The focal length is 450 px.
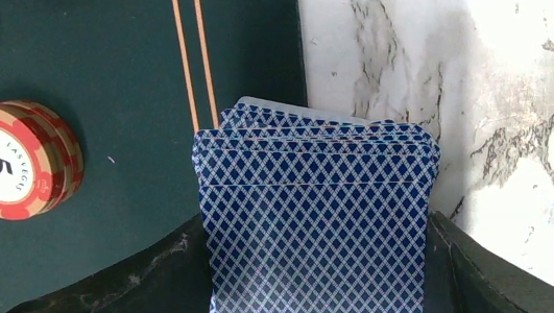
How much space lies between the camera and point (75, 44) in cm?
16.0

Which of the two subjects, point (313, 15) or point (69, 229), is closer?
point (313, 15)

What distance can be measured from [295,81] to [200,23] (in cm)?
3.4

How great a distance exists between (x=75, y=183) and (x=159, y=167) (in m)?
0.03

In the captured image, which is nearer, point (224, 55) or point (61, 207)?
point (224, 55)

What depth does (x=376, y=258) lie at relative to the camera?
0.381ft

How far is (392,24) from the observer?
0.13 m

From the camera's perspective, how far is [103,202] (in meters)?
0.18

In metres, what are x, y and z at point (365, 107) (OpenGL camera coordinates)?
(0.028, 0.015, -0.141)

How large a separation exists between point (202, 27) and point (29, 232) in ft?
0.37

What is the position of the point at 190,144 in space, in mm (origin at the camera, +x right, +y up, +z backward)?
(-29, 4, -159)

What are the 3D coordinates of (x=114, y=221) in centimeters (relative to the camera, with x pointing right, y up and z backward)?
(-6.0, -2.5, -17.9)

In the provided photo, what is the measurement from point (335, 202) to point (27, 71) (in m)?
0.12

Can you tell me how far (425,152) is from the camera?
4.37 inches

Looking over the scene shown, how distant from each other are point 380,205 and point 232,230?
0.04 metres

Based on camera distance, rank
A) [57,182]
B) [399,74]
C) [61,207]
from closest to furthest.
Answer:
[399,74], [57,182], [61,207]

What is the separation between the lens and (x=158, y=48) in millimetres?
152

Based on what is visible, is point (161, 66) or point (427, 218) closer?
point (427, 218)

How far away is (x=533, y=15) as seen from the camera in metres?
0.12

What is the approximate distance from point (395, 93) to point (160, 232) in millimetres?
100

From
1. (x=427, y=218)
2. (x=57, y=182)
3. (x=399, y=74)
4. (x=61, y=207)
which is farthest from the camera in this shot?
(x=61, y=207)

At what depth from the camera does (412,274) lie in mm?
88

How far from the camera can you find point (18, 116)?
0.16 m
